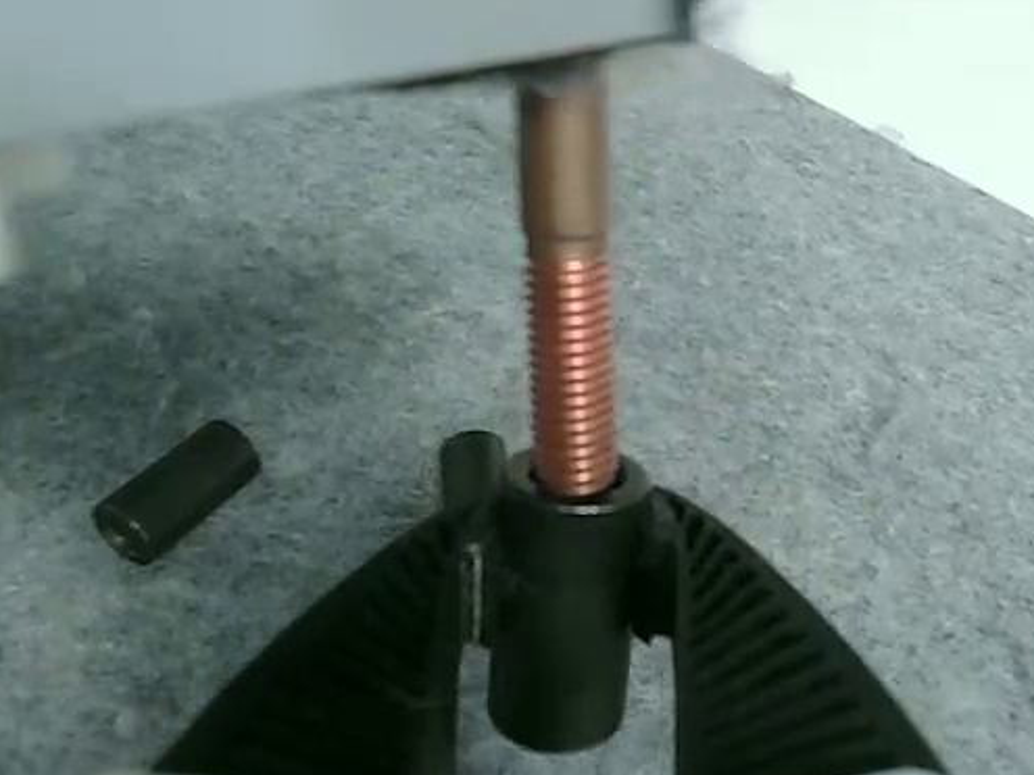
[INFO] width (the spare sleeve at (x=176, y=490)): 1.8 centimetres.
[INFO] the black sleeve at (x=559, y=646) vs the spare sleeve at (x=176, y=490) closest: The black sleeve.
